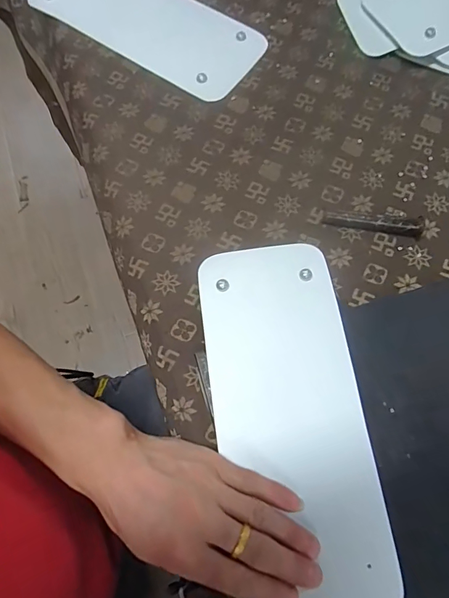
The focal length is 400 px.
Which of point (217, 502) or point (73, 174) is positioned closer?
point (217, 502)

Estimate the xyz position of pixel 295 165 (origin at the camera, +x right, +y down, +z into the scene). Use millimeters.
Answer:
(74, -140, 418)

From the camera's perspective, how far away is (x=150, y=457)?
297 millimetres

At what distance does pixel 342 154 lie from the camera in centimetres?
42.3

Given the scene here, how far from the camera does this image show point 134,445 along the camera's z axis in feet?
0.998

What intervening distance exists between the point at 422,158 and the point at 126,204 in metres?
0.312

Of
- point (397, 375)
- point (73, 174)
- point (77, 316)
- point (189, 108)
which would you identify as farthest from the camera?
point (73, 174)

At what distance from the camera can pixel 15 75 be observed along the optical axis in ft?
4.481

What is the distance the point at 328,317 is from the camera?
14.22 inches

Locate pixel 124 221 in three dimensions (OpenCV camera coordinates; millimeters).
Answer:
(-100, -78, 399)

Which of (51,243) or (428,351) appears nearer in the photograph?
(428,351)

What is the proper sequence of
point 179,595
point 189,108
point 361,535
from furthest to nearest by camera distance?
1. point 179,595
2. point 189,108
3. point 361,535

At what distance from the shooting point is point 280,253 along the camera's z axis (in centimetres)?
38.2

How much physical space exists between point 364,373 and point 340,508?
110 millimetres

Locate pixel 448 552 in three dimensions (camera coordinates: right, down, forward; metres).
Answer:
(0.166, 0.188, 0.295)

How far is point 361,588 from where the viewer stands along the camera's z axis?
28.5cm

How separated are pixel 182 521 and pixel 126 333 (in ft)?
2.942

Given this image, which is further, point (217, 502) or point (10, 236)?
point (10, 236)

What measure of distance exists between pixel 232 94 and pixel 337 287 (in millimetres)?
252

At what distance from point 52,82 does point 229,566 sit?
0.651m

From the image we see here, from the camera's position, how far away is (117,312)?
115.0 cm

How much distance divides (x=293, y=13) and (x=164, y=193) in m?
0.296

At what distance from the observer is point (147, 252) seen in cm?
38.8
